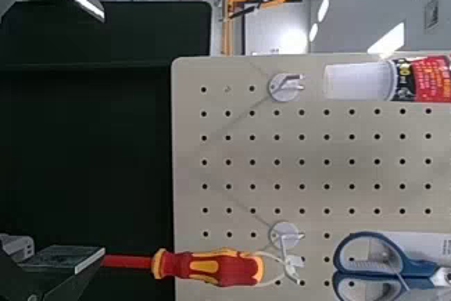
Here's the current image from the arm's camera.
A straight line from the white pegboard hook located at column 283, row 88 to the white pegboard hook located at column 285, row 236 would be one hundred seventy-five millimetres long.
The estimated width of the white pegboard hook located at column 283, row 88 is forty-one millimetres.
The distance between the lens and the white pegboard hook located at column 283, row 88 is three hundred fifty-four millimetres.
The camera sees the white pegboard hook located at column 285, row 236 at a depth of three hundred fifty-five millimetres.
